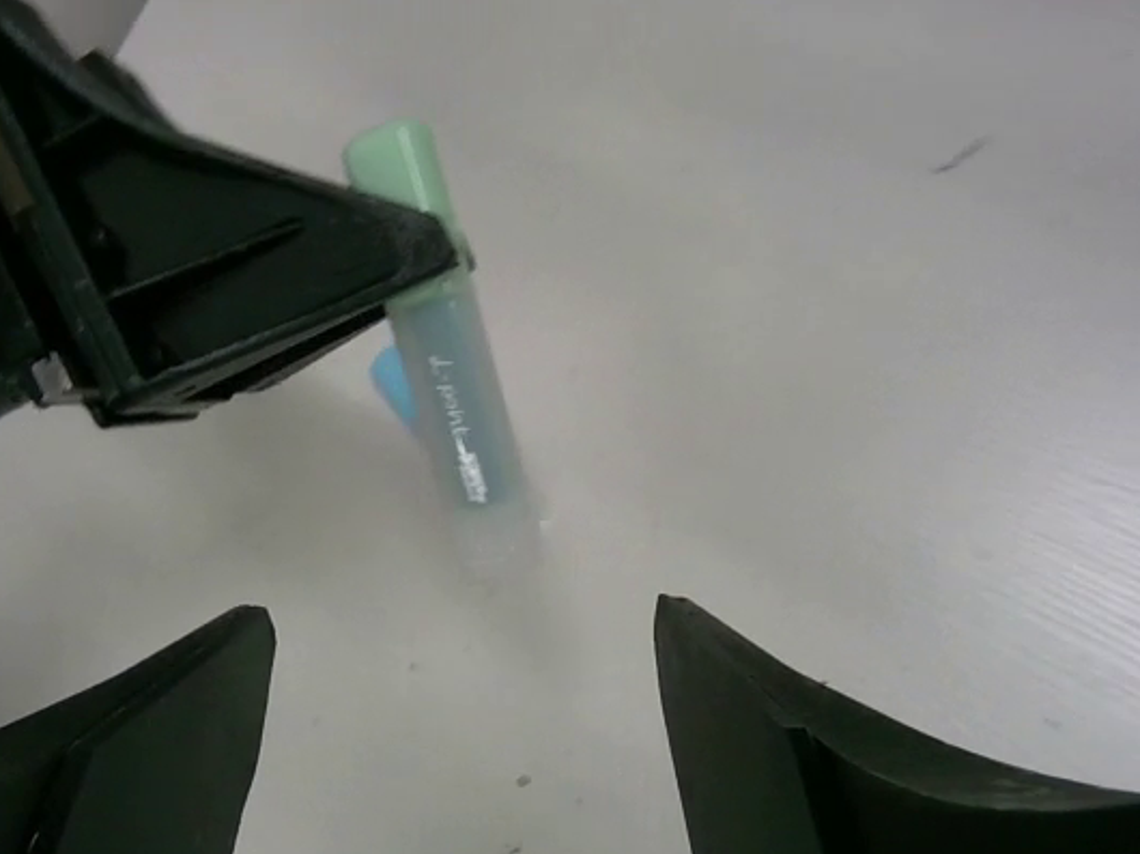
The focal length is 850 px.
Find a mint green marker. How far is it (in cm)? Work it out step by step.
Pixel: (390, 160)
Edges: (403, 359), (484, 336)
Apparent span = √((484 − 403)² + (359 − 336)²) = 84 px
Real span ≈ 2.2 cm
Distance = focal length × real span ÷ apparent span = 850 × 2.2 ÷ 84 = 22.3 cm
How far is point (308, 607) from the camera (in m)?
0.409
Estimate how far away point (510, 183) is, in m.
0.411
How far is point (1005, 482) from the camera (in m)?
0.288
